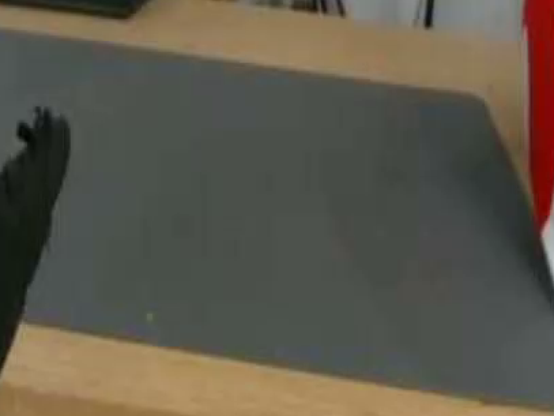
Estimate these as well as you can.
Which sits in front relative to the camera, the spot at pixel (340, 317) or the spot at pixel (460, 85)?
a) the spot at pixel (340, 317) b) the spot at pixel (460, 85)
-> a
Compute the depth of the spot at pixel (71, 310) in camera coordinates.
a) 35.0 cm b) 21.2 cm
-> a
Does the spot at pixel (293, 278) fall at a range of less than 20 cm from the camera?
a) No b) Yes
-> a
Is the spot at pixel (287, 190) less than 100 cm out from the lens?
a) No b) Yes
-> b
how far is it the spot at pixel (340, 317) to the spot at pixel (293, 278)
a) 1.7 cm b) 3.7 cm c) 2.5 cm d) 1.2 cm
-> b
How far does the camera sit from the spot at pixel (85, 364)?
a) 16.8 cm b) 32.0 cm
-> b
